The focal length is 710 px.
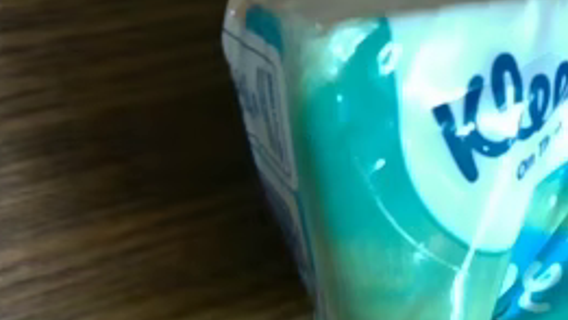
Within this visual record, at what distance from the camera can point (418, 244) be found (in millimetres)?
69

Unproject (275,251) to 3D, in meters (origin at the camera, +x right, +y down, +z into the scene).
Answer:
(-0.001, 0.012, 0.101)

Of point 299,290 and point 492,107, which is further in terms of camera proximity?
point 299,290

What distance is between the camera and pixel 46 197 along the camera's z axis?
3.52 inches

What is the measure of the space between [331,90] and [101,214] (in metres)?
0.041

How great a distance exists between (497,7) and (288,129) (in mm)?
23

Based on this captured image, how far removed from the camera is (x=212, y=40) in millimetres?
87

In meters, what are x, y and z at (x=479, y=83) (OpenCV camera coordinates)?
(0.019, -0.007, 0.065)

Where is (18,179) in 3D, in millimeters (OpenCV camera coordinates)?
(-30, 2, 88)

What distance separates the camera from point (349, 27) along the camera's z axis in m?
0.061

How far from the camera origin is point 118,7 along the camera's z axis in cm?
8.3

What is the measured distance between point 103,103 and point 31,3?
0.53 inches

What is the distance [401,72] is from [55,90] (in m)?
0.042

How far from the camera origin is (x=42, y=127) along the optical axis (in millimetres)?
86

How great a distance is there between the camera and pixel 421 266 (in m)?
0.070

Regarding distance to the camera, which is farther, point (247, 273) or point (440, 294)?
point (247, 273)

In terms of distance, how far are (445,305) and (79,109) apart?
0.154 feet

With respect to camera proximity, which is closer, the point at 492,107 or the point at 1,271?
the point at 492,107

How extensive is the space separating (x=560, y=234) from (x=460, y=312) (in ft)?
0.056

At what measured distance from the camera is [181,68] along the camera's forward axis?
8.7cm

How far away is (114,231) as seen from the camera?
93 mm
